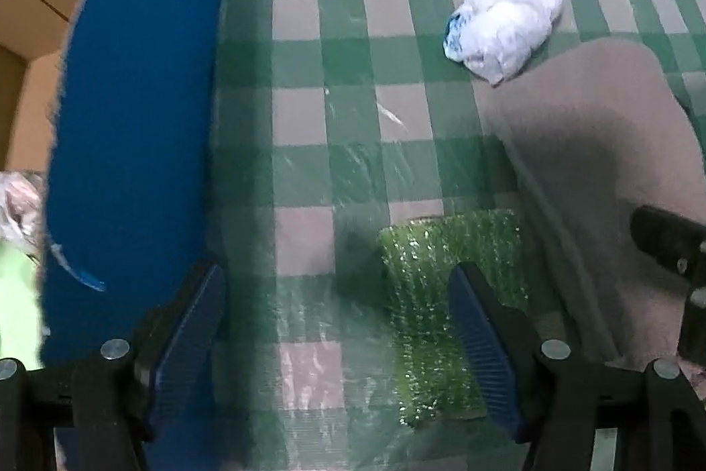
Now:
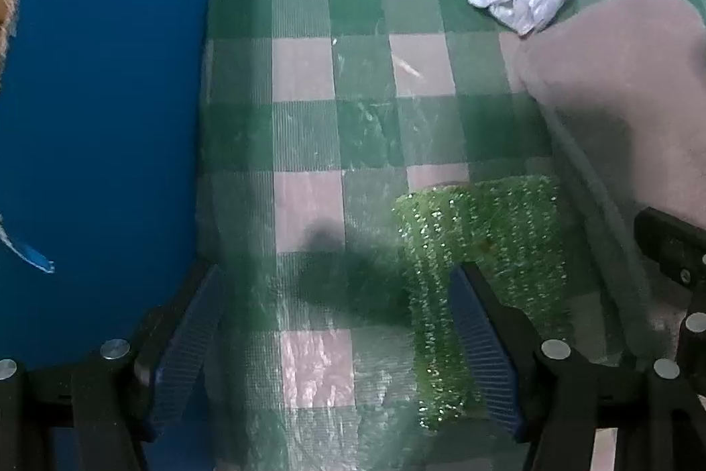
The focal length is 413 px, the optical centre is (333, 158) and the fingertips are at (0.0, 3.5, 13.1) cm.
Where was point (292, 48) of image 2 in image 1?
[290, 97]
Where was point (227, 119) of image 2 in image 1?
[233, 160]
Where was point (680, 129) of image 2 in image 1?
[631, 164]
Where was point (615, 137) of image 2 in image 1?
[574, 171]
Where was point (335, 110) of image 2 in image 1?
[327, 153]
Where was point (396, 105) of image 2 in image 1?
[380, 149]
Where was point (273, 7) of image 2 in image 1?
[272, 58]
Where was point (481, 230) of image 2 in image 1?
[452, 257]
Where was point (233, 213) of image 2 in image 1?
[239, 241]
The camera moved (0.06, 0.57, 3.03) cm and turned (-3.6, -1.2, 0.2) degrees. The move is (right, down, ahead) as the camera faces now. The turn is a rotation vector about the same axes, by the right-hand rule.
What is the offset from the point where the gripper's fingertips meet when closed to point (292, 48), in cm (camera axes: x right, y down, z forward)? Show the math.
In image 1: (290, 97)
Lens distortion: too large to triangulate
Depth by eye ≈ 20.0 cm
Right of the camera ≈ -2.0 cm
Down from the camera ≈ -5.5 cm
From the fingertips = (right, down, depth) − fingertips = (-2.0, -5.5, 20.0) − (0.0, 3.5, 13.1) = (-2.0, -9.0, 6.9) cm
Between the fingers? no
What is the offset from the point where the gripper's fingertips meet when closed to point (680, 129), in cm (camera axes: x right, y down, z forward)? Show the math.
In image 1: (631, 164)
Lens distortion: too large to triangulate
Depth by eye ≈ 12.3 cm
Right of the camera ≈ 14.1 cm
Down from the camera ≈ -1.2 cm
From the fingertips = (right, down, depth) − fingertips = (14.1, -1.2, 12.3) − (0.0, 3.5, 13.1) = (14.1, -4.7, -0.8) cm
Between the fingers? no
